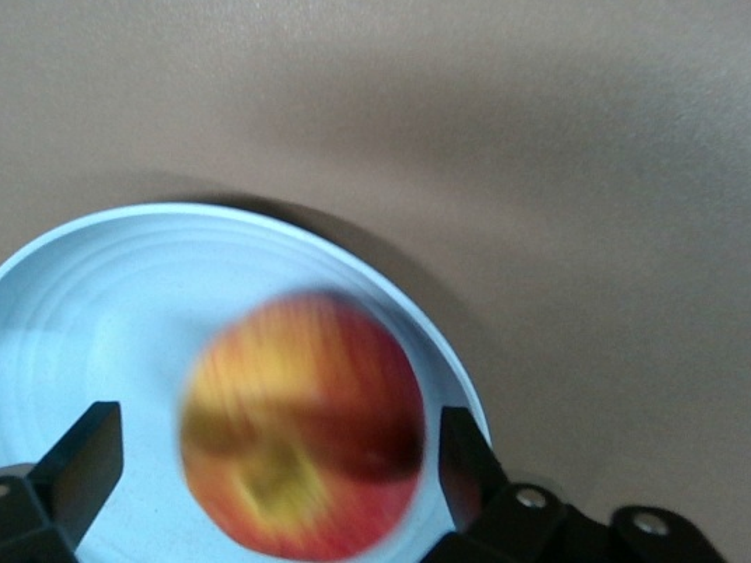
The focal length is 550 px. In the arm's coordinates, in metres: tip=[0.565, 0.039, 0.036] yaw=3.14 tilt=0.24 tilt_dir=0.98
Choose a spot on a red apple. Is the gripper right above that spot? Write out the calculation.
Red apple: at (304, 444)
Going straight down, the gripper lands at: (281, 438)
Offset right in the picture ≈ 0.010 m
Offset up in the picture ≈ 0.011 m
Picture right, in the arm's axes = (cos(yaw), sin(yaw)) = (cos(3.14), sin(3.14)) = (-1.000, 0.002)
Picture up, in the arm's axes = (-sin(yaw), cos(yaw)) = (-0.002, -1.000)
Move = offset right × picture right + offset up × picture up = 0.010 × (-1.000, 0.002) + 0.011 × (-0.002, -1.000) = (-0.010, -0.011) m
New position = tip + move = (0.565, 0.039) + (-0.010, -0.011) = (0.555, 0.028) m
Distance to move = √((-0.010)² + (-0.011)²) = 0.015 m
Lined up (within 0.02 m)? 0.015 < 0.02, so yes
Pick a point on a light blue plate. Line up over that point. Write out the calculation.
Light blue plate: at (74, 339)
Going straight down, the gripper lands at: (281, 438)
Offset right in the picture ≈ -0.088 m
Offset up in the picture ≈ 0.010 m
Picture right, in the arm's axes = (cos(yaw), sin(yaw)) = (cos(3.14), sin(3.14)) = (-1.000, 0.002)
Picture up, in the arm's axes = (-sin(yaw), cos(yaw)) = (-0.002, -1.000)
Move = offset right × picture right + offset up × picture up = -0.088 × (-1.000, 0.002) + 0.010 × (-0.002, -1.000) = (0.088, -0.010) m
New position = tip + move = (0.565, 0.039) + (0.088, -0.010) = (0.653, 0.029) m
Distance to move = √(0.088² + (-0.010)²) = 0.089 m
Lined up before the move (within 0.02 m)? 0.089 ≥ 0.02, so no
